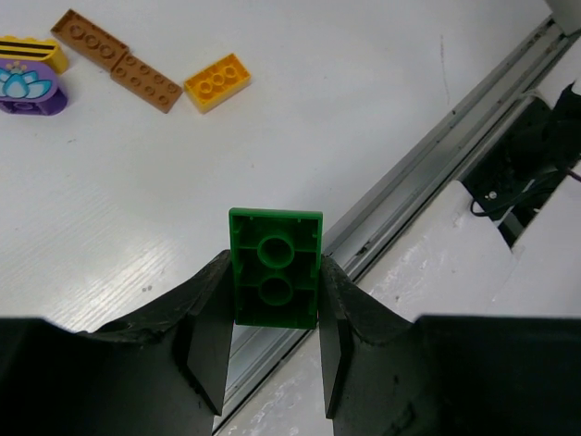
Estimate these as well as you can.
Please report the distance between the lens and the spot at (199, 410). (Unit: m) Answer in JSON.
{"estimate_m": 0.086}

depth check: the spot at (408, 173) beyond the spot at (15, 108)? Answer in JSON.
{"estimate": true}

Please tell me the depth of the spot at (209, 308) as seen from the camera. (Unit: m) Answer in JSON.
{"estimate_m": 0.094}

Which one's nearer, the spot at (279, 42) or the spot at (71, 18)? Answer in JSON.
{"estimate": "spot at (71, 18)"}

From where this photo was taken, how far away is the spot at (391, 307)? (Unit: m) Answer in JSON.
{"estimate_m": 0.417}

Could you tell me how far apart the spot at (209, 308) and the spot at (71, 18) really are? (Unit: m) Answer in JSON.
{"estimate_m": 0.393}

